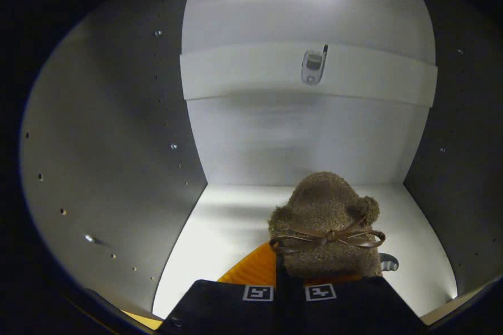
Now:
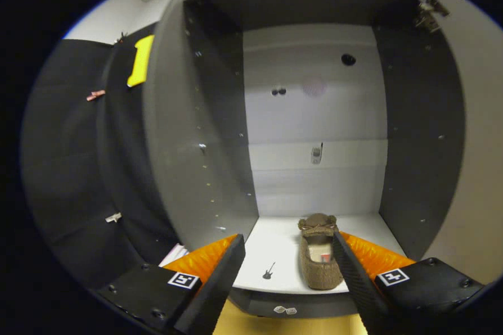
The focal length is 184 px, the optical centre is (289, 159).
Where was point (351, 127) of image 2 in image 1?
[378, 31]
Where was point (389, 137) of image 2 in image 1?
[436, 63]
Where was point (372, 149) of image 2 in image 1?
[412, 75]
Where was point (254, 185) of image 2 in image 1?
[191, 128]
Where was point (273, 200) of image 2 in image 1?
[230, 155]
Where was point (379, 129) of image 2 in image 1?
[421, 47]
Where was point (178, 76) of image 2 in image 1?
out of view
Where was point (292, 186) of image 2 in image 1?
[263, 127]
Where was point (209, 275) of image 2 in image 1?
on the gripper
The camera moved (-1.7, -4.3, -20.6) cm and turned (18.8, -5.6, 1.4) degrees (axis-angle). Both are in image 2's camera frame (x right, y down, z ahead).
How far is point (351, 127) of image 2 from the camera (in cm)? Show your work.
Match in image 1: (378, 31)
Lens distortion: too large to triangulate
Estimated depth ≈ 39.9 cm
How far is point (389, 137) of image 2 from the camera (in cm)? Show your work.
Match in image 1: (436, 63)
Lens distortion: too large to triangulate
Estimated depth ≈ 38.1 cm
